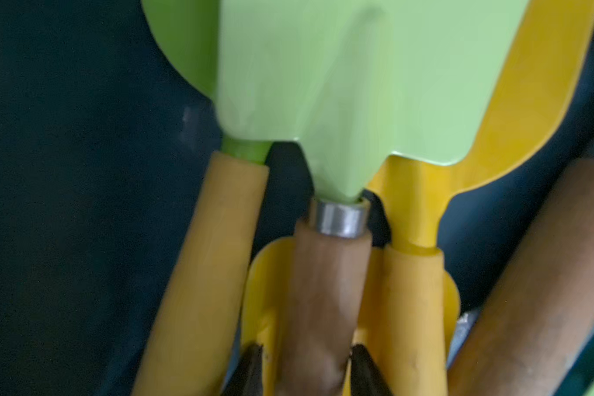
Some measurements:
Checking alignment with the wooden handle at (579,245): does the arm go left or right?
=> Right
